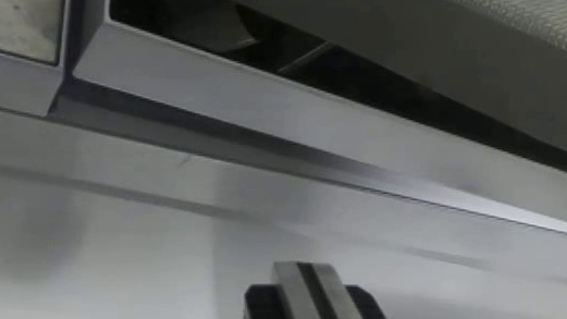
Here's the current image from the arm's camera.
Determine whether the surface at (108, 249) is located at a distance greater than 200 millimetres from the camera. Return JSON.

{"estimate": true}

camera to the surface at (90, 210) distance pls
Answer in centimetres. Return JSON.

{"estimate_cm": 27.3}

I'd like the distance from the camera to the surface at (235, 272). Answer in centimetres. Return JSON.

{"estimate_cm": 34.5}

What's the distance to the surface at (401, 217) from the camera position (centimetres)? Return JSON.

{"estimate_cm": 28.8}

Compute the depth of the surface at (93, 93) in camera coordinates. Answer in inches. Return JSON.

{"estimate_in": 8.2}

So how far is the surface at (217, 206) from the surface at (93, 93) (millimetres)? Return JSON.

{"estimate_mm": 80}

